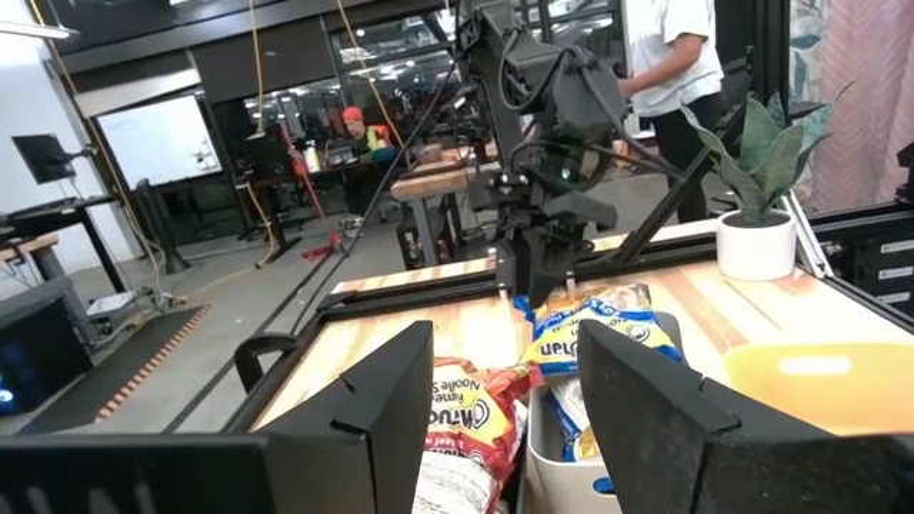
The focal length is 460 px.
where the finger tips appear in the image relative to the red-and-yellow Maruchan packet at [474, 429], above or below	above
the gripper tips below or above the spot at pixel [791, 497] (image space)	above
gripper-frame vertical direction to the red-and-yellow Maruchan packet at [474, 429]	down
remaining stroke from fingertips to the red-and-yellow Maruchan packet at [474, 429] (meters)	0.164
